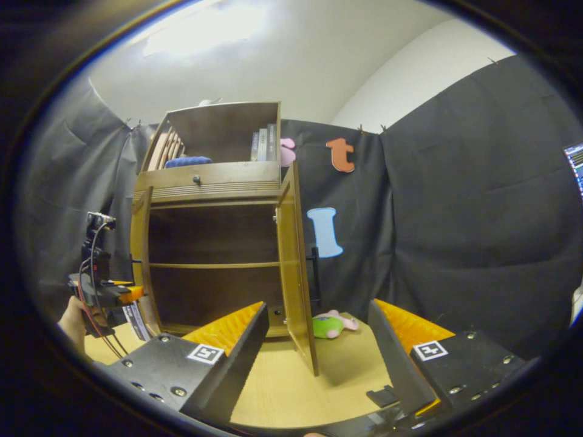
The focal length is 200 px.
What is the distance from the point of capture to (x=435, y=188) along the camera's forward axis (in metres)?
0.817

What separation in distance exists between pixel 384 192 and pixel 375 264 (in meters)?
0.535

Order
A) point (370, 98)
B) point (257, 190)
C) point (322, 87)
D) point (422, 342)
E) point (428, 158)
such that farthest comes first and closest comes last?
1. point (322, 87)
2. point (370, 98)
3. point (428, 158)
4. point (257, 190)
5. point (422, 342)

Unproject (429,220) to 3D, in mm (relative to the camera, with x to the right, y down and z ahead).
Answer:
(724, 9, 842)

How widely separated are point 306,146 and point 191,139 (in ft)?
2.371

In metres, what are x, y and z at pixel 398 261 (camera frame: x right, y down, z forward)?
(0.648, 0.302, 1.032)

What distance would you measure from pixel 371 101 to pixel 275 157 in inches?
66.96

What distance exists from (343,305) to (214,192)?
3.046ft

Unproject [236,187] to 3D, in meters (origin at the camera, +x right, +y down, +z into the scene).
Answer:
(-0.183, -0.117, 0.621)

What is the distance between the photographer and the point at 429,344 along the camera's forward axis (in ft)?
0.192

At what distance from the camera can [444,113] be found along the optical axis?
69.0cm

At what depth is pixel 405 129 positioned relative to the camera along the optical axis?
1032 mm

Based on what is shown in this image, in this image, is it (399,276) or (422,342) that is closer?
(422,342)

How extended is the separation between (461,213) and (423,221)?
0.820 feet

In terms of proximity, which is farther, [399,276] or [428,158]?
[399,276]

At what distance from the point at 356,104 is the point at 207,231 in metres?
2.278

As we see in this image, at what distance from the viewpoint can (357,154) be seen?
4.043 feet

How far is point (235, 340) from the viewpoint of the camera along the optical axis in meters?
0.090

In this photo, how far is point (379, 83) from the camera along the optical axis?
1475 mm

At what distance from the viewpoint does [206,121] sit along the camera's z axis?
0.836m

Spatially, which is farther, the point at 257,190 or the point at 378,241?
the point at 378,241

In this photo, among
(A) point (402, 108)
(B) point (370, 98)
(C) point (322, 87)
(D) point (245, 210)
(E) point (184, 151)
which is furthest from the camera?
(C) point (322, 87)

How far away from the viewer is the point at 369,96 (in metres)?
1.648
